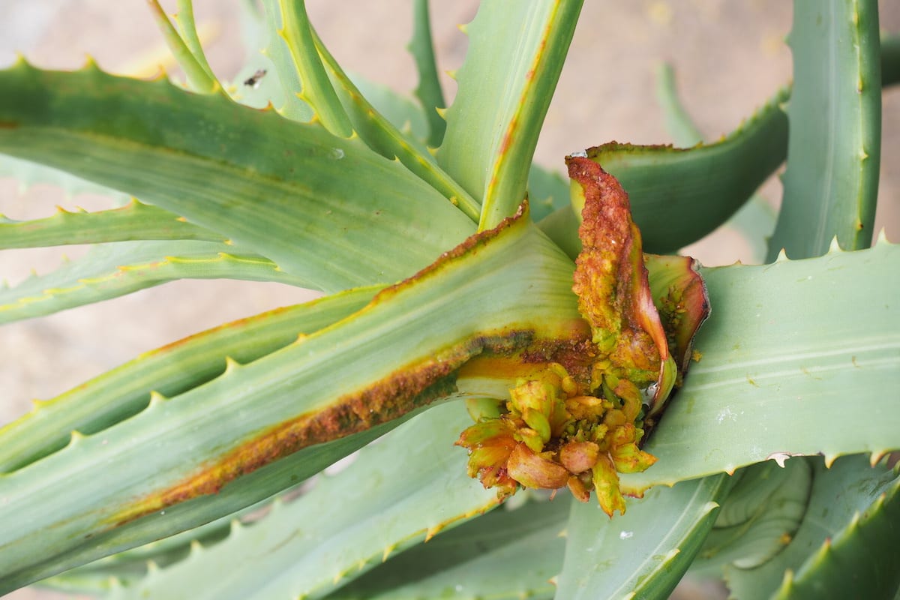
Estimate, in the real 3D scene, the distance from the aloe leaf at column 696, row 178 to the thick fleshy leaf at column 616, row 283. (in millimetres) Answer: 125
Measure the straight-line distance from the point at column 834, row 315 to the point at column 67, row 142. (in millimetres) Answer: 291
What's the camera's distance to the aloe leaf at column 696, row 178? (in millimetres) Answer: 583
